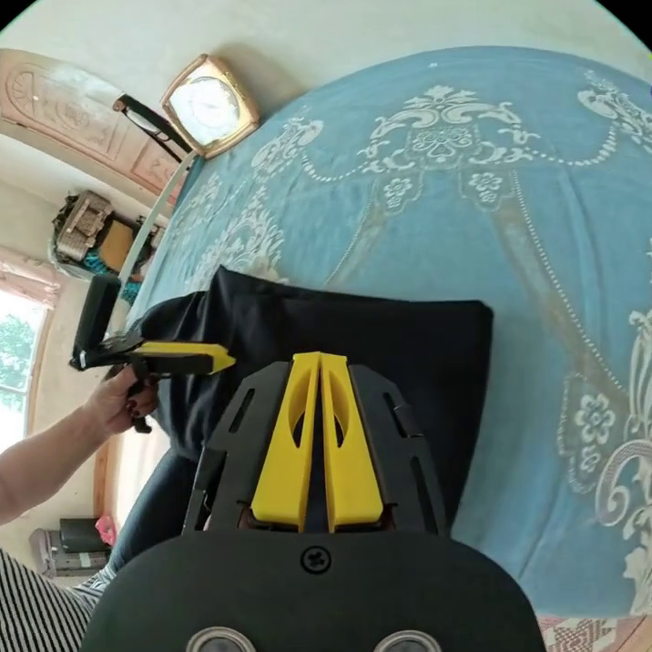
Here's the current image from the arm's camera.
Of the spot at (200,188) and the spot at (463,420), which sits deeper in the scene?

The spot at (200,188)

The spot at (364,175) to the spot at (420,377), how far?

Roughly 30.5 centimeters

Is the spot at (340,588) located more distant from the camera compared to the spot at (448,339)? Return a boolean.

False

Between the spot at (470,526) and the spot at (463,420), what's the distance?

Roughly 8.3 centimeters

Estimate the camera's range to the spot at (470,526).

Roughly 13.3 centimeters

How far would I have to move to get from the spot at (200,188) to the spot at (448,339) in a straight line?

Roughly 97.3 centimeters

